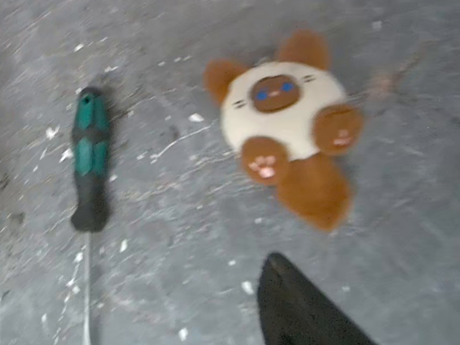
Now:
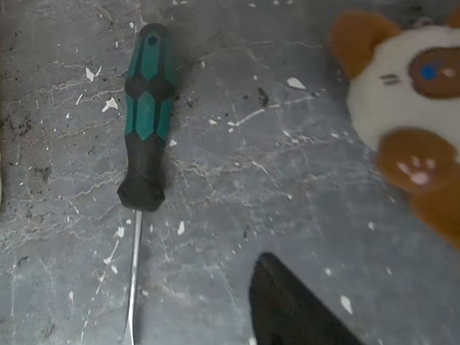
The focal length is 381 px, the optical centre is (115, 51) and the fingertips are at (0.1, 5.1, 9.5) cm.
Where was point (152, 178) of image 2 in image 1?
[95, 206]
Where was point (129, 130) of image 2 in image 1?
[75, 170]
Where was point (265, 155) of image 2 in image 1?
[179, 177]
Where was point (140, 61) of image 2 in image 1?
[78, 115]
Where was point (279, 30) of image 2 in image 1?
[181, 79]
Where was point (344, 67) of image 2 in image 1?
[216, 100]
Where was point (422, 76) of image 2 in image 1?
[258, 98]
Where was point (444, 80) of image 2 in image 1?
[272, 99]
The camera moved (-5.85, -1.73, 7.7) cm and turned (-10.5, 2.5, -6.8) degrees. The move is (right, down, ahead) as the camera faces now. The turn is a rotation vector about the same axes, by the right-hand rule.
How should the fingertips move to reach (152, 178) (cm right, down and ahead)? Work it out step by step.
In image 1: (95, 206)
Lens distortion: small
Corrected for the turn = (95, 206) rotated by (10.5, -2.5, 6.8) degrees = (66, 126)
Disparity in x = 66 − 152 = -86 px
Pixels from centre = 66 − 115 = -49 px
Depth = (focal length × move right − pixels from centre × move ahead) ÷ disparity = (381 × (-5.85) − (-49) × 7.7) ÷ (-86) = (-2228.85 − (-377.3)) ÷ (-86) = -1851.55 ÷ (-86) = 21.5 cm
Right of the camera ≈ 2.1 cm
Down from the camera ≈ 6.7 cm
Offset = (right, down, depth) − fingertips = (2.1, 6.7, 21.5) − (0.1, 5.1, 9.5) = (2.0, 1.6, 12.0) cm
Is that point where the fingertips would close? no
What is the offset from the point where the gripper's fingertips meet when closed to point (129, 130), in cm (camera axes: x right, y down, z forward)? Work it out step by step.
In image 1: (75, 170)
Lens distortion: small
Corrected for the turn = (75, 170) rotated by (10.5, -2.5, 6.8) degrees = (51, 91)
Disparity in x = 51 − 129 = -78 px
Pixels from centre = 51 − 115 = -64 px
Depth = (focal length × move right − pixels from centre × move ahead) ÷ disparity = (381 × (-5.85) − (-64) × 7.7) ÷ (-78) = (-2228.85 − (-492.8)) ÷ (-78) = -1736.05 ÷ (-78) = 22.3 cm
Right of the camera ≈ 0.8 cm
Down from the camera ≈ 4.3 cm
Offset = (right, down, depth) − fingertips = (0.8, 4.3, 22.3) − (0.1, 5.1, 9.5) = (0.7, -0.8, 12.8) cm
Is that point where the fingertips would close? no
